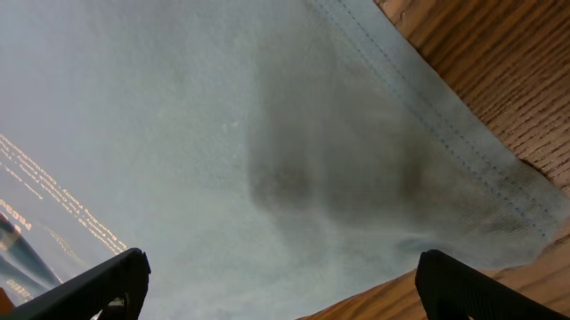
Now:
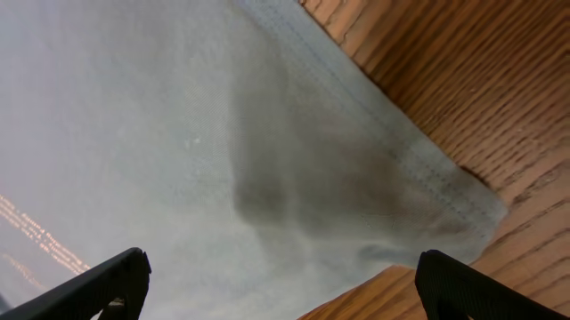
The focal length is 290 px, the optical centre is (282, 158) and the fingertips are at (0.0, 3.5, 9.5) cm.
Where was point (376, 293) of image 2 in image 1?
[412, 288]
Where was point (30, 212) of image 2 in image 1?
[70, 188]
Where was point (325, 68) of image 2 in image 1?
[377, 48]
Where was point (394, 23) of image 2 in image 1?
[458, 1]
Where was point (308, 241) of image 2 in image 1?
[340, 231]
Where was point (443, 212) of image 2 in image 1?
[499, 207]
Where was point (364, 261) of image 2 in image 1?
[403, 254]
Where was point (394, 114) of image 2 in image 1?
[450, 100]
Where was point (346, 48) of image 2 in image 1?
[401, 28]
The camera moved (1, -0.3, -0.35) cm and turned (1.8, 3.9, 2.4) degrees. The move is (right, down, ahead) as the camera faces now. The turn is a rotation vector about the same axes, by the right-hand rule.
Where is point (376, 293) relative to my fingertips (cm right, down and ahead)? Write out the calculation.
Same point in image 1: (412, 288)
Lens distortion: small
With the camera's turn undone = (412, 288) rotated by (-1.8, -3.9, -2.4) degrees = (396, 290)
Shift in x = 396 - 376 = 20 px
Pixels from centre = 396 - 282 = 114 px
Depth = (focal length * move right - pixels from centre * move ahead) / shift = (290 * 1 - 114 * (-0.35)) / 20 = (290 - (-39.9)) / 20 = 329.9 / 20 = 16.5 cm
Right of the camera = (x - centre x) * depth / focal length = (376 - 282) * 16.5 / 290 = 5.3 cm
Down from the camera = (y - centre y) * depth / focal length = (293 - 158) * 16.5 / 290 = 7.7 cm
Offset = (right, down, depth) - fingertips = (5.3, 7.7, 16.5) - (0.0, 3.5, 9.5) = (5.3, 4.2, 7.0) cm
Between the fingers? no
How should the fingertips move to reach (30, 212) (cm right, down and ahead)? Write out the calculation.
Same point in image 1: (70, 188)
Lens distortion: small
With the camera's turn undone = (70, 188) rotated by (-1.8, -3.9, -2.4) degrees = (39, 209)
Shift in x = 39 - 30 = 9 px, too small to triangulate
Estimated depth ~ 22.1 cm
Right of the camera ~ -19.5 cm
Down from the camera ~ 4.1 cm
Offset = (right, down, depth) - fingertips = (-19.5, 4.1, 22.1) - (0.0, 3.5, 9.5) = (-19.5, 0.6, 12.6) cm
Between the fingers? no
